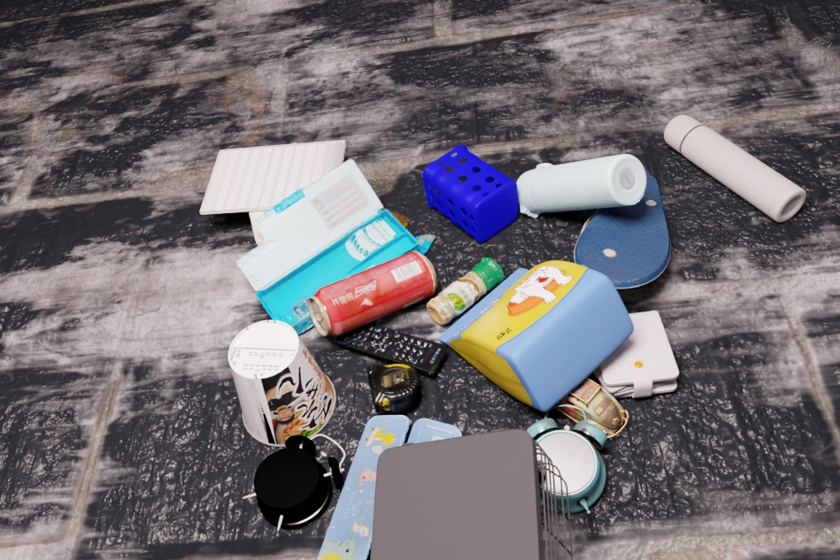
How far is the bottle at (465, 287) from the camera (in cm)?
108.7
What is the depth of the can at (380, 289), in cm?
107.7
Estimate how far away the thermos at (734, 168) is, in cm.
114.8
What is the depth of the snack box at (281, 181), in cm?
125.9
